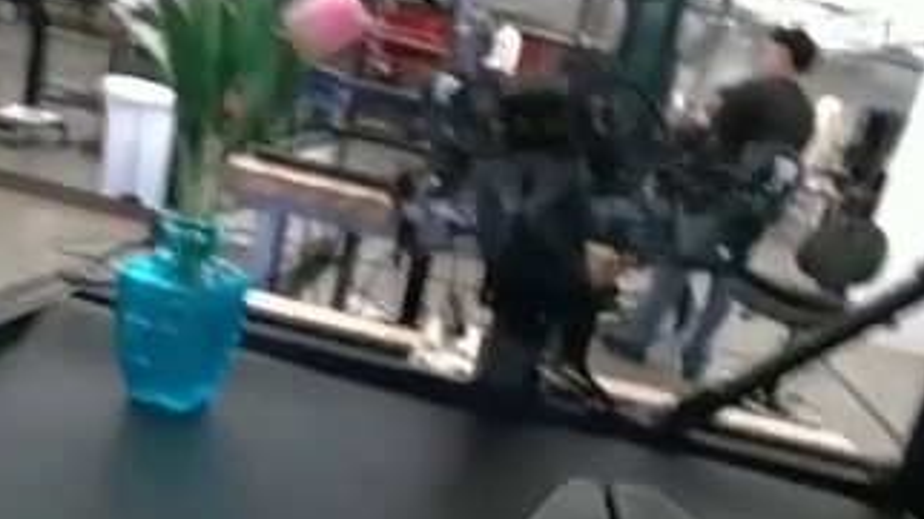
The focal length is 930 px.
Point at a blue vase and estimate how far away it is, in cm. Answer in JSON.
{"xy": [182, 291], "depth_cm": 60.5}
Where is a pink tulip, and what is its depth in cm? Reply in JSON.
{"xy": [322, 15], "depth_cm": 51.3}
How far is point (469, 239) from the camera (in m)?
0.636
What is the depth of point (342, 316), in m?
0.874
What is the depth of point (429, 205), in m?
0.608
